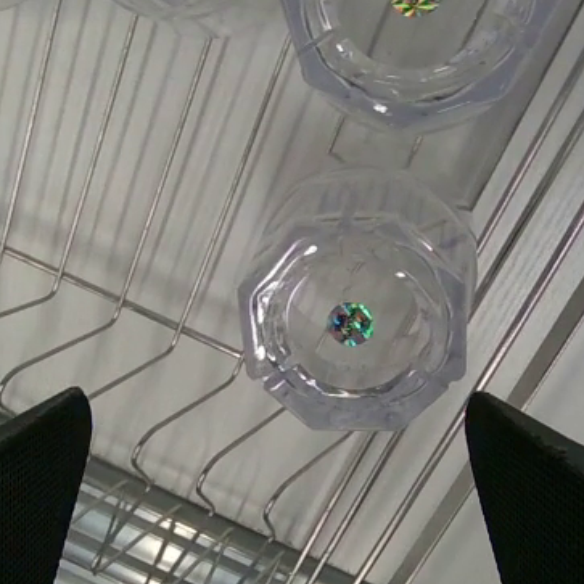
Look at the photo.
With columns numbered from the right edge, is the column shift that would bring the cups to the centre positive or negative?
positive
A hand reaching in from which edge of the photo is less likely to knock the cups, left or right?
left
